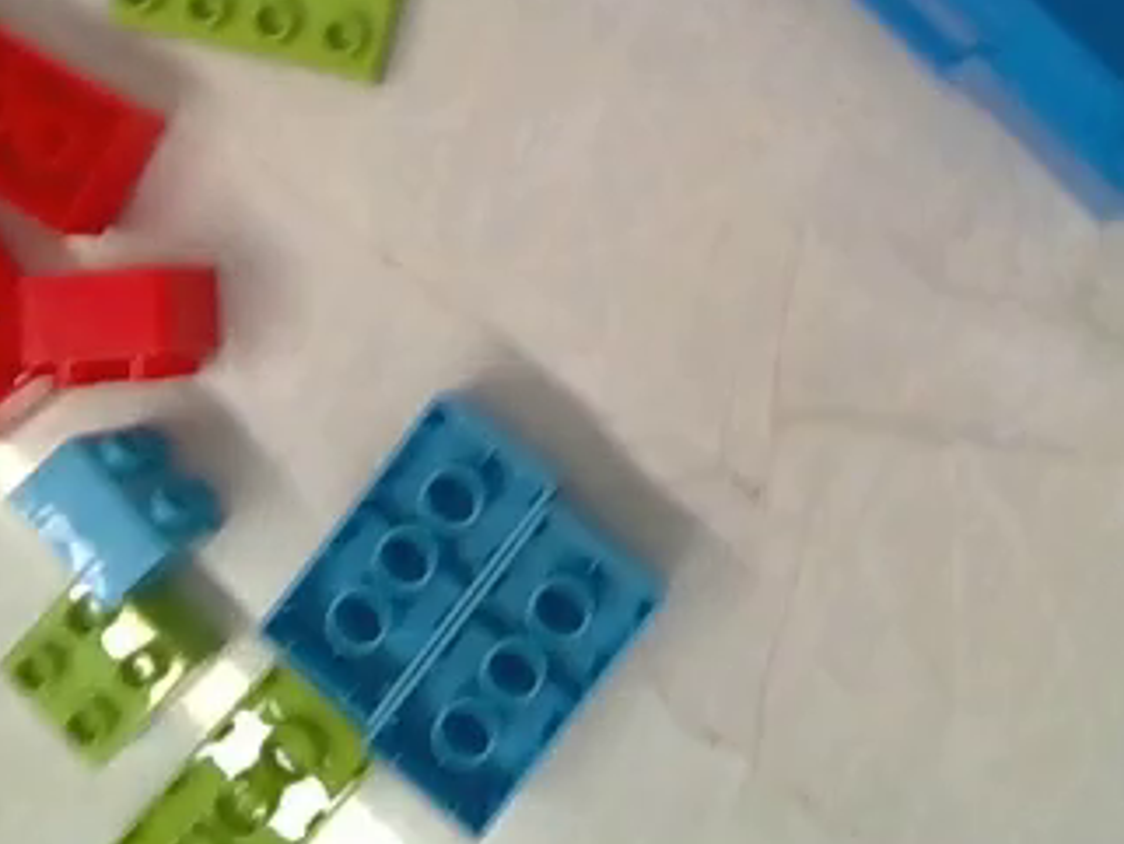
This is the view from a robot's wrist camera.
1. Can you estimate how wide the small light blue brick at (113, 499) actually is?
Roughly 0.033 m
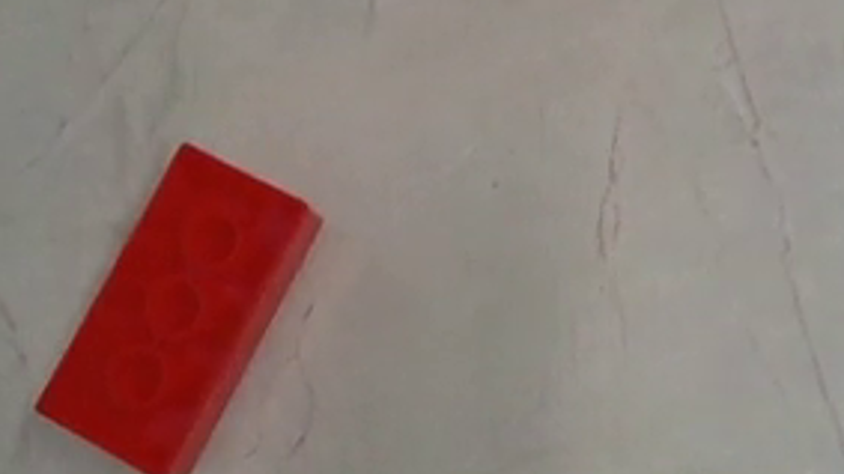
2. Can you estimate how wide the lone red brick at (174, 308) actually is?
Roughly 0.035 m
